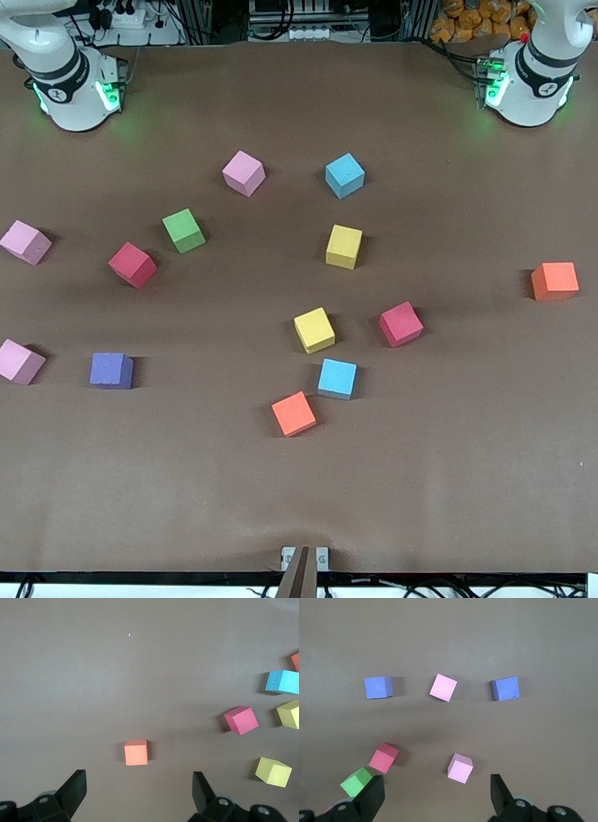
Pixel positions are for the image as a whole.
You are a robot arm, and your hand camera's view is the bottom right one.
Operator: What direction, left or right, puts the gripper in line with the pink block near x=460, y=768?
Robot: Right.
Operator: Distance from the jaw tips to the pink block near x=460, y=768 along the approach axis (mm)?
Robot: 366 mm.
